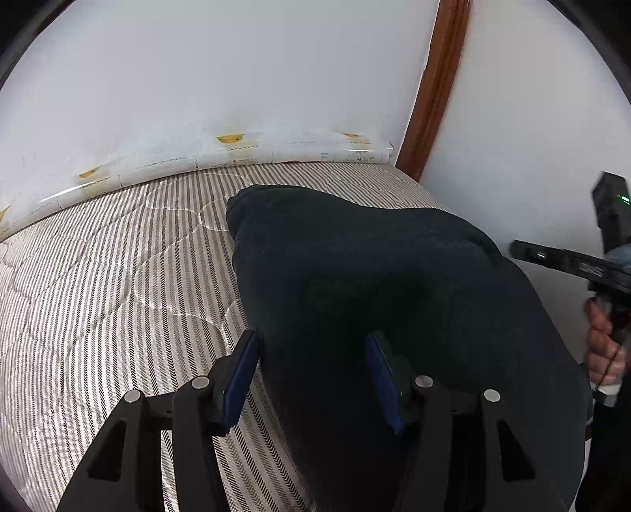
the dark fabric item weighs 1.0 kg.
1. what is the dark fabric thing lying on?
it's lying on the striped, quilted mattress.
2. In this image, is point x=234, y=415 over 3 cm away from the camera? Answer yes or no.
yes
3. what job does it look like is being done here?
it looks like the grippers are being used to handle or fold the dark piece of fabric.
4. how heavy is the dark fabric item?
it weighs 1.0 kg.
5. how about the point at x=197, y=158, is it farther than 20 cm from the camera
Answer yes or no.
yes
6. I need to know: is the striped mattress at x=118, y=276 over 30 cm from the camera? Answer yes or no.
no
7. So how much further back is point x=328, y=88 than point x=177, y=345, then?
22.7 cm.
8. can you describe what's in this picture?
a wide-angle view shows black gripper jaws with blue pads over a dark piece of fabric on a striped quilted surface, with a white wall behind and a hand holding a black device at the right.
